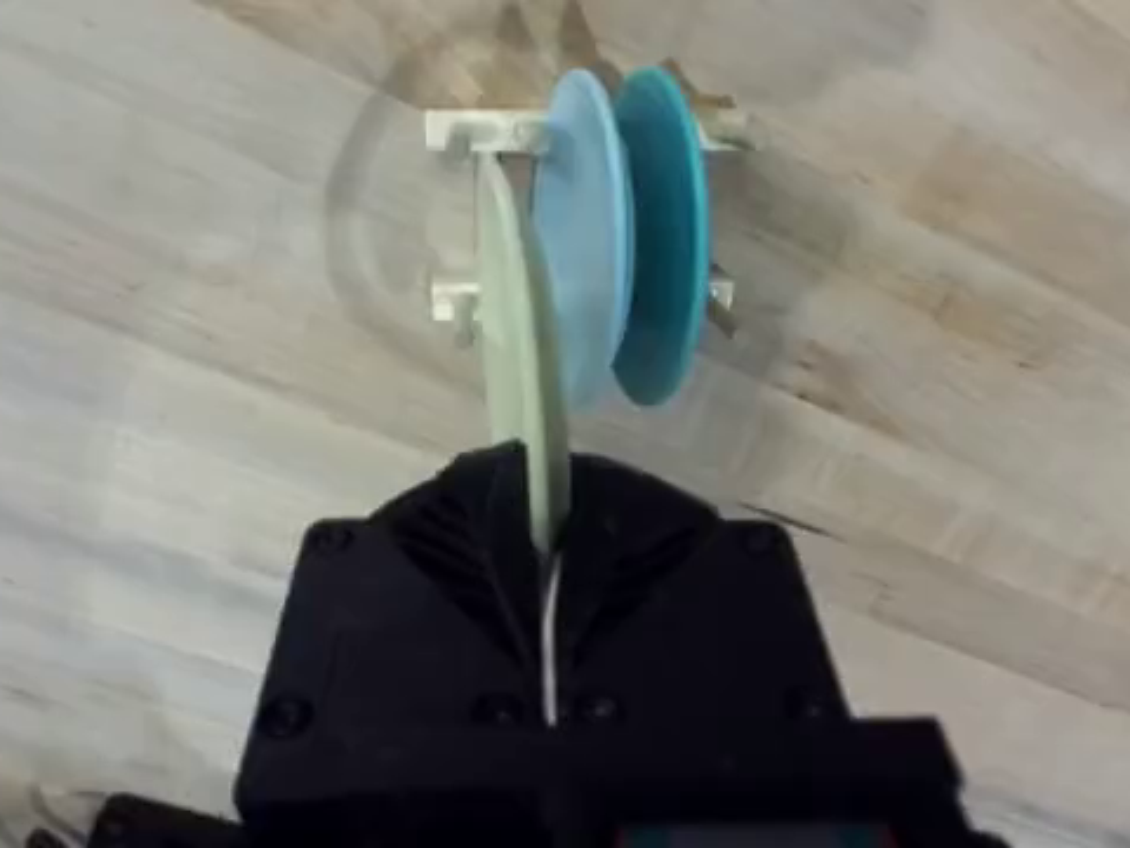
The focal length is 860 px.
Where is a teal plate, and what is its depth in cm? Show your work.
Position in the image: (667, 236)
Opposite edges: (661, 69), (661, 401)
Apparent size = 401 - 69 = 332 px
Real size ≈ 10.3 cm
Distance = focal length × real size / apparent size = 860 × 10.3 / 332 = 26.7 cm
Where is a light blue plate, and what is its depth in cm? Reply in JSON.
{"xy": [585, 224], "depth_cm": 27.9}
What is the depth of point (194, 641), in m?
0.422
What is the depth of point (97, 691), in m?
0.429
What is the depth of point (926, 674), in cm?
46.2
